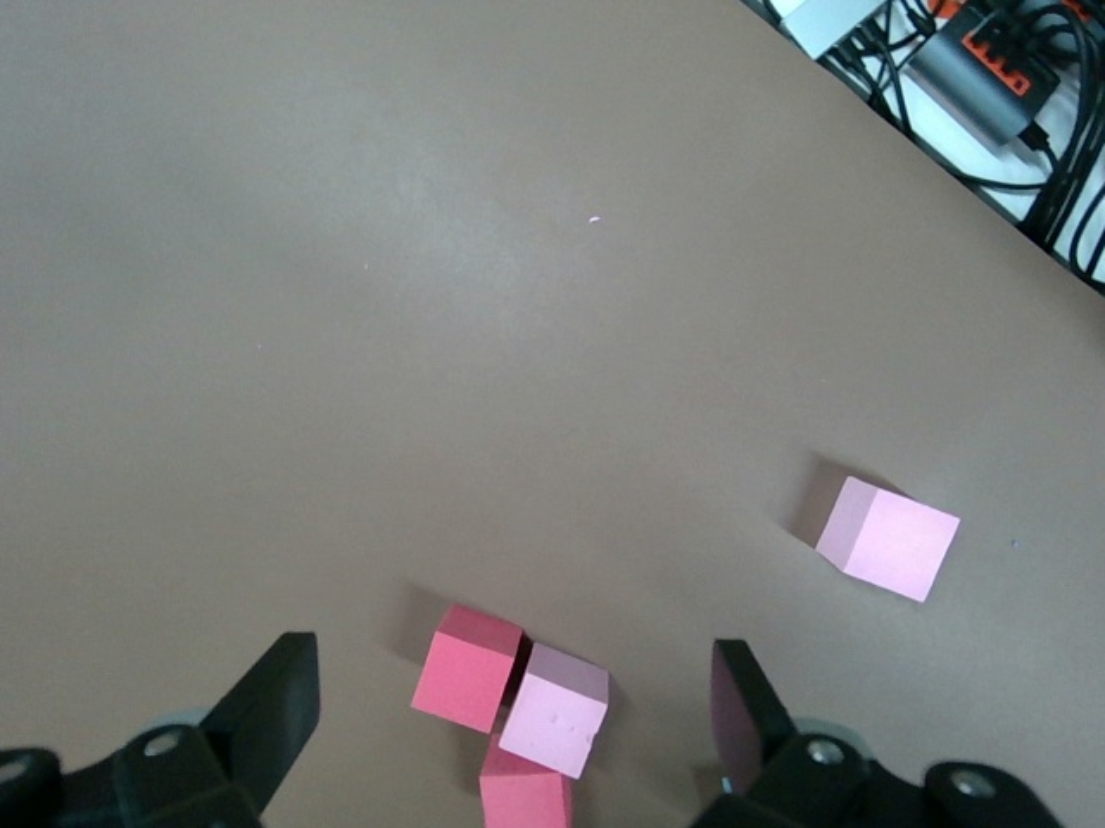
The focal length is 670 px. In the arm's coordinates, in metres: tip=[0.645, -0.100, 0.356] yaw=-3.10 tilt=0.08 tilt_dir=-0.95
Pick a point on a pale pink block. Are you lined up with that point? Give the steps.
Pale pink block: pixel (558, 711)
Spot straight below the gripper: (566, 490)
Offset right in the image: about -0.007 m
Offset up in the image: about -0.151 m
Image right, in the arm's axes = (cos(yaw), sin(yaw)) = (cos(-3.10), sin(-3.10)) = (-0.999, -0.042)
Image up, in the arm's axes = (-sin(yaw), cos(yaw)) = (0.042, -0.999)
Move = offset right * image right + offset up * image up = -0.007 * (-0.999, -0.042) + (-0.151) * (0.042, -0.999) = (0.001, 0.151) m
Goal = tip + move = (0.645, -0.100) + (0.001, 0.151) = (0.646, 0.051) m
Distance to move = sqrt(0.001^2 + 0.151^2) = 0.151 m
Lined up (within 0.02 m)? 0.151 >= 0.02, so no
